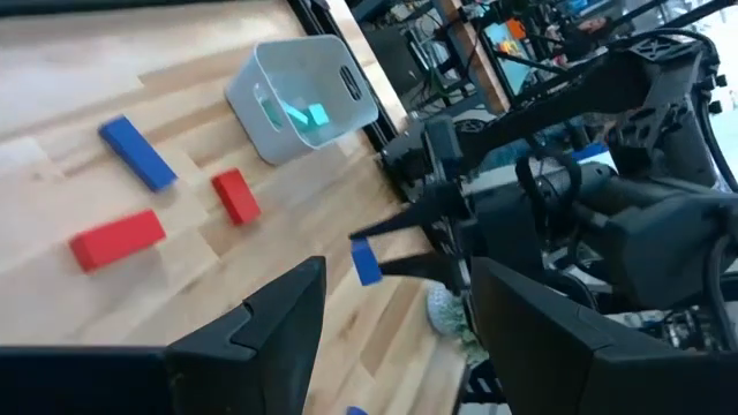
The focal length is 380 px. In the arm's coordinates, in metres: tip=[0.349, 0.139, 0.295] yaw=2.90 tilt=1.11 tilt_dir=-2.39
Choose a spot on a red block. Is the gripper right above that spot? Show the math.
Red block: pixel (111, 241)
Where the gripper would land: (92, 362)
Gap right in the picture ≈ -0.023 m, after correcting for the viewing angle (in raw pixels, the point is right of the landing spot)
Gap up in the picture ≈ 0.089 m
Picture right, in the arm's axes = (cos(yaw), sin(yaw)) = (cos(2.90), sin(2.90)) = (-0.971, 0.239)
Picture up, in the arm's axes = (-sin(yaw), cos(yaw)) = (-0.239, -0.971)
Move = gap right × picture right + gap up × picture up = -0.023 × (-0.971, 0.239) + 0.089 × (-0.239, -0.971) = (0.001, -0.092) m
Goal = tip + move = (0.349, 0.139) + (0.001, -0.092) = (0.350, 0.047) m
Length of the move = √(0.001² + (-0.092)²) = 0.092 m
Lined up (within 0.02 m)? 0.092 ≥ 0.02, so no
